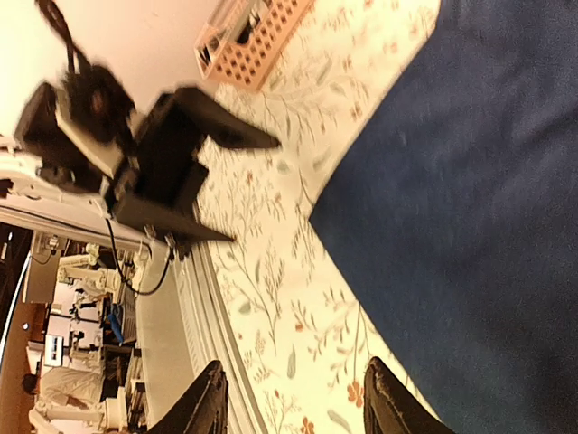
Q: how far is pixel (265, 16) from pixel (358, 408) in real life
(A) 443 mm
(B) 214 mm
A: (A)
Q: Could you figure out which of pixel (265, 16) and pixel (527, 72) is farther away?
(A) pixel (265, 16)
(B) pixel (527, 72)
A: (A)
Q: Estimate depth: pixel (283, 55).
(A) 392 mm
(B) 54 mm
(C) 203 mm
(D) 105 mm
A: (A)
Q: Camera distance of pixel (265, 117)?
(A) 1602 mm
(B) 788 mm
(C) 388 mm
A: (C)
Q: From where the camera stands, is pixel (358, 408) or pixel (516, 223) closer?
(A) pixel (516, 223)
(B) pixel (358, 408)
A: (A)
Q: depth from camera for pixel (416, 288)
(A) 162 mm
(B) 109 mm
A: (A)
Q: Pixel (516, 223) and pixel (283, 55): distance?
(A) 216 mm
(B) 643 mm
(C) 373 mm
(D) 1110 mm
A: (C)
Q: What is the Euclidean distance between pixel (265, 117) and pixel (527, 72)?
(A) 319 mm
(B) 167 mm
A: (A)
